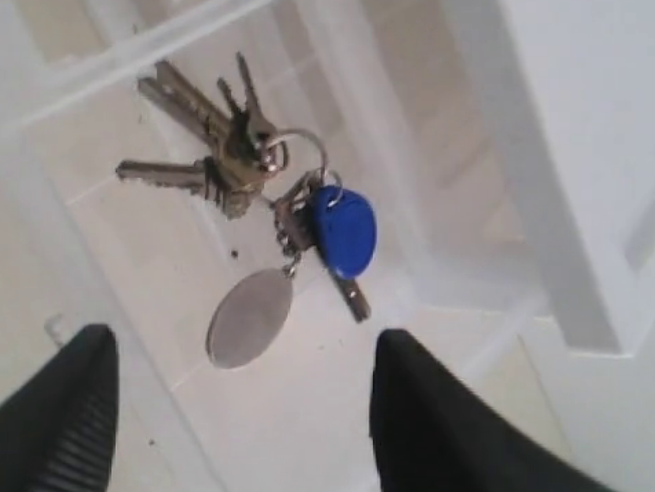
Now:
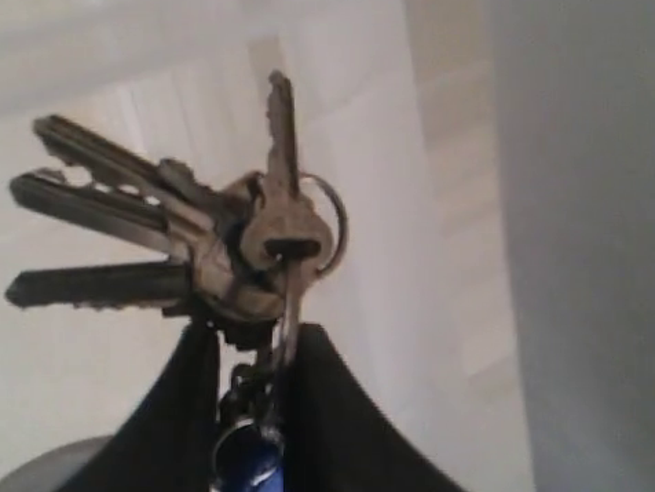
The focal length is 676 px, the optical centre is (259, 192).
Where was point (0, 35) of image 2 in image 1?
[70, 99]
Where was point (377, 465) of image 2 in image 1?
on the gripper
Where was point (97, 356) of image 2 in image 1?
[177, 310]
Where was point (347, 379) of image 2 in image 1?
on the gripper
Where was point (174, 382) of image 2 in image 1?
on the gripper
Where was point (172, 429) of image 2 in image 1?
on the gripper
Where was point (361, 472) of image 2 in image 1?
on the gripper
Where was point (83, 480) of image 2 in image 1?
on the gripper
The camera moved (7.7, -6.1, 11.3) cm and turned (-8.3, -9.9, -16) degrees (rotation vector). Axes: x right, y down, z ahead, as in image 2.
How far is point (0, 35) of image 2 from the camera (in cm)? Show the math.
In image 1: (70, 99)
Lens distortion: small
With the camera's turn undone = (70, 99) rotated by (8.3, 9.9, 16) degrees = (232, -32)
Parallax in x = 232 − 0 = 232 px
Pixels from centre = 232 − 259 = -27 px
Depth = (focal length × move right − pixels from centre × move ahead) ÷ parallax = (676 × 7.7 − (-27) × 11.3) ÷ 232 = (5205.2 − (-305.1)) ÷ 232 = 5510.3 ÷ 232 = 23.8 cm
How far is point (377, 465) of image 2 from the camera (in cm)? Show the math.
In image 1: it moves with the camera, so can't triangulate
Estimated depth ≈ 7.6 cm
